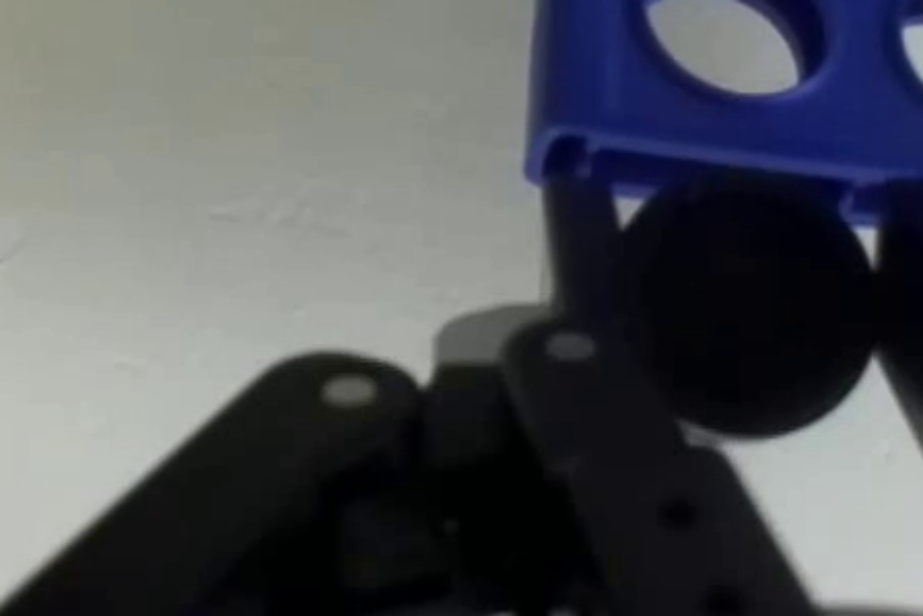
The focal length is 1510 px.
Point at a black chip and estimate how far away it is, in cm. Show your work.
Location: (746, 328)
Opposite edges: (731, 176), (771, 437)
Span in pixels = √((771 - 731)² + (437 - 176)²) = 264 px
Physical span ≈ 2.9 cm
Distance = focal length · physical span / span in pixels = 1510 · 2.9 / 264 = 16.6 cm
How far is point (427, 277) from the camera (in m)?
0.308
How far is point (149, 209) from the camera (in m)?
0.295
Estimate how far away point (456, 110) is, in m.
0.327
